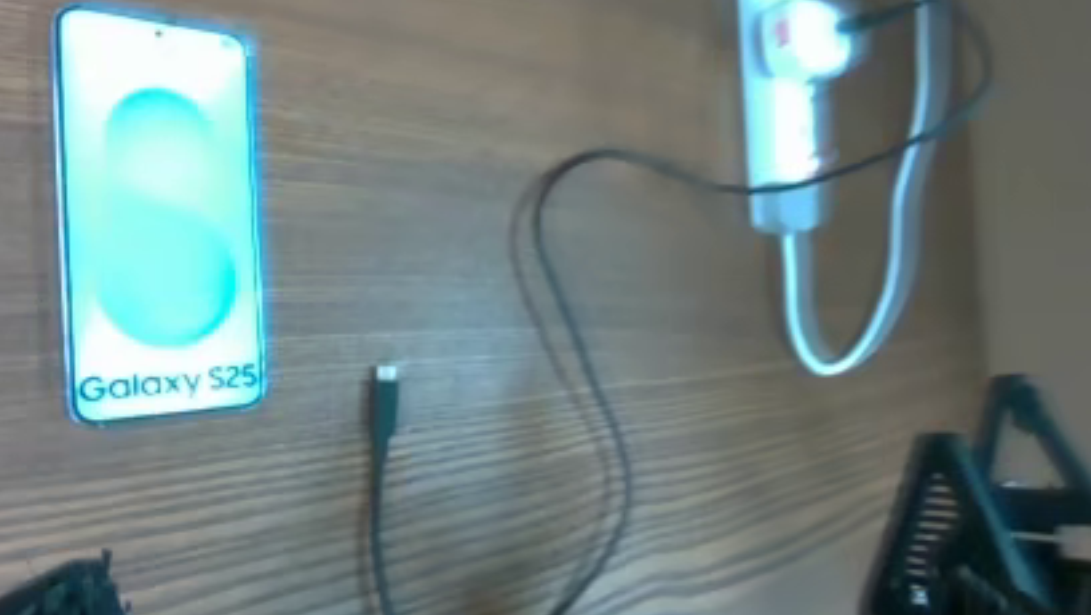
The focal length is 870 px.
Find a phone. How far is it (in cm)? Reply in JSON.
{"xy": [156, 140], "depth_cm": 31.6}
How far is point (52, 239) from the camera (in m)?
0.29
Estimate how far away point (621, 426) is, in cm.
49.1
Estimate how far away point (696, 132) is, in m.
0.56
